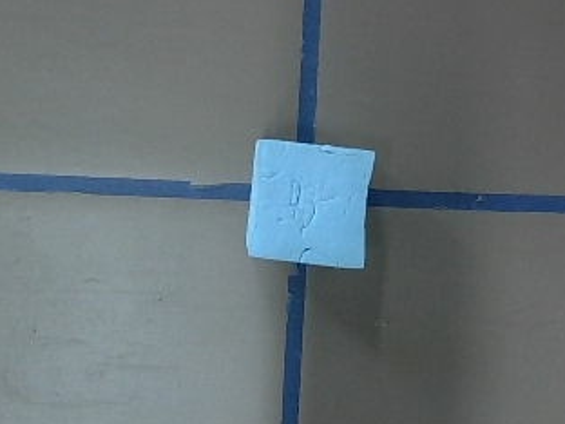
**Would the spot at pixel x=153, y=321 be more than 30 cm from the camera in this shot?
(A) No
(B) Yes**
B

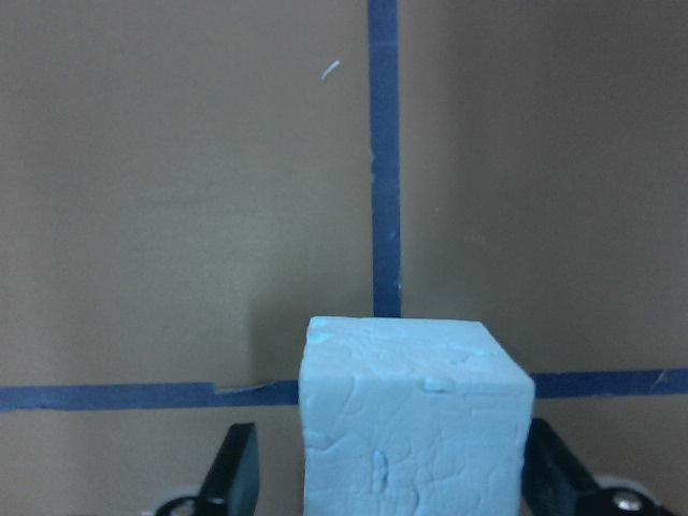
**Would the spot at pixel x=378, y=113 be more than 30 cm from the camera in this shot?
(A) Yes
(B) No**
B

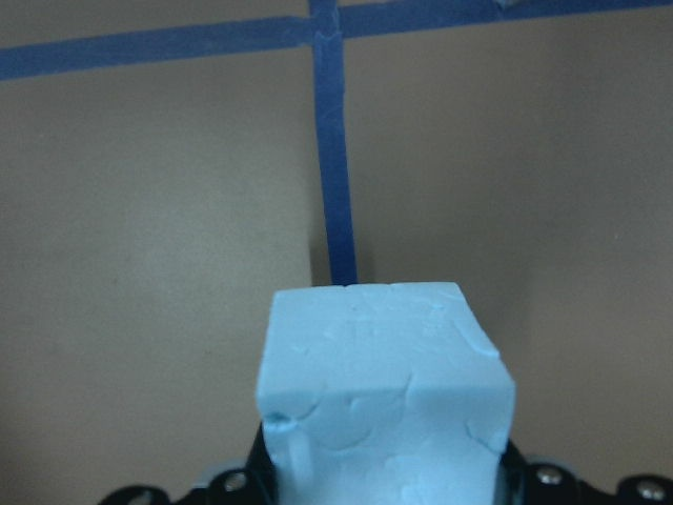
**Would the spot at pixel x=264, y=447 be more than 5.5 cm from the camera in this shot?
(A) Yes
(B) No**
A

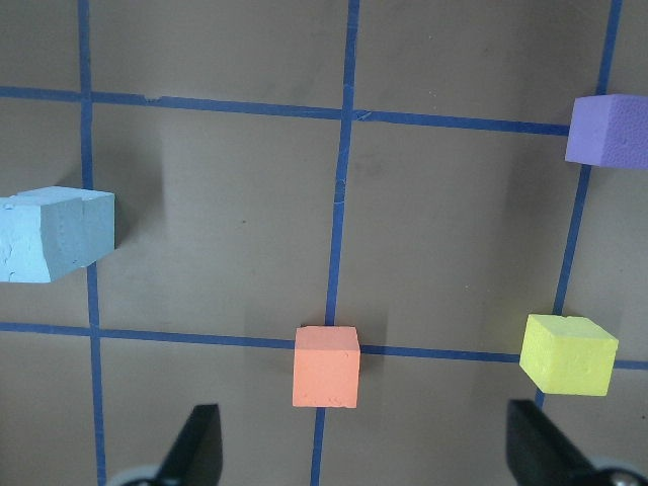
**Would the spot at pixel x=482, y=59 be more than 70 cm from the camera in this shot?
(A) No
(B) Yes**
A

